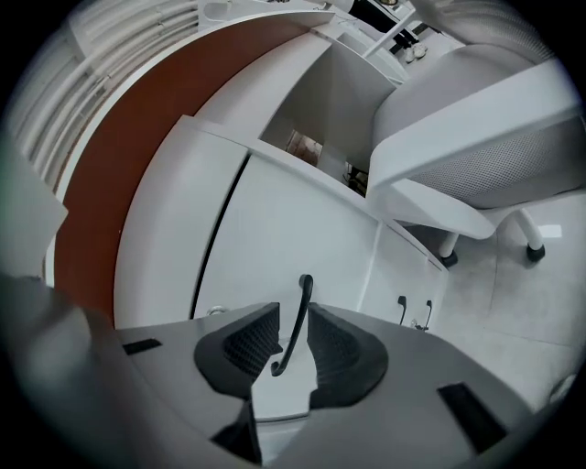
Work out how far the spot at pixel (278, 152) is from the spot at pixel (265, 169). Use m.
About 0.021 m
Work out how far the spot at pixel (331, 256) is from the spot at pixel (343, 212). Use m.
About 0.047 m
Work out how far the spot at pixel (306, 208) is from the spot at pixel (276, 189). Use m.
About 0.032 m
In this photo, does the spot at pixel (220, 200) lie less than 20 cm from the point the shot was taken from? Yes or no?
Yes
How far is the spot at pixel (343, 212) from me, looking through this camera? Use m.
About 0.140 m
